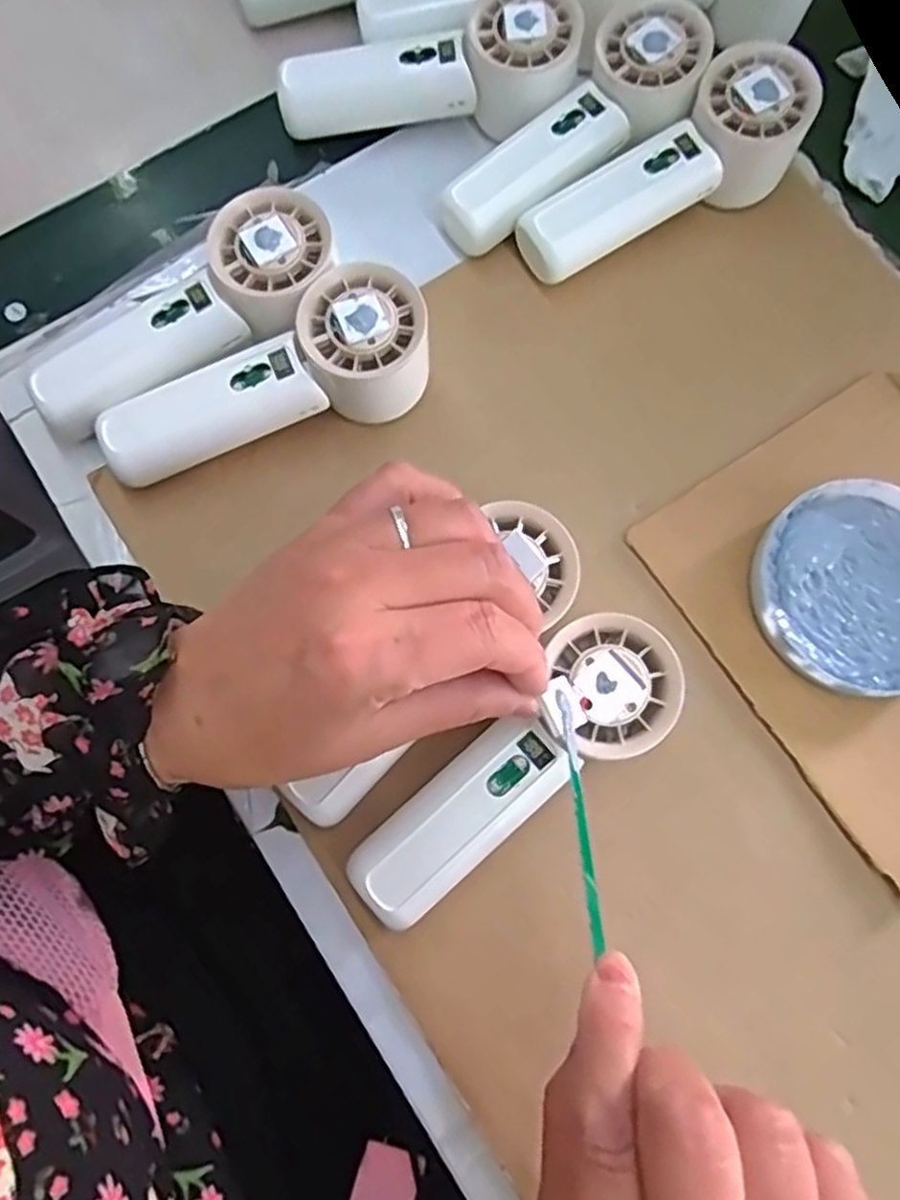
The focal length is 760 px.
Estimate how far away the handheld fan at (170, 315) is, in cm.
36.1
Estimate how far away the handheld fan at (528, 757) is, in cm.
31.6
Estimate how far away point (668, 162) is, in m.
0.36
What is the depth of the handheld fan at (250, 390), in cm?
35.3
